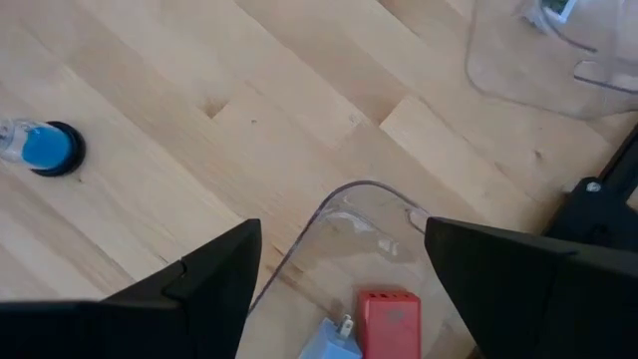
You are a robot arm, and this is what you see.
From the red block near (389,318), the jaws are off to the left as seen in the photo.
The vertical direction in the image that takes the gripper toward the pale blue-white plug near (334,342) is down.
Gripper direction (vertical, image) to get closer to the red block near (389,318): down.
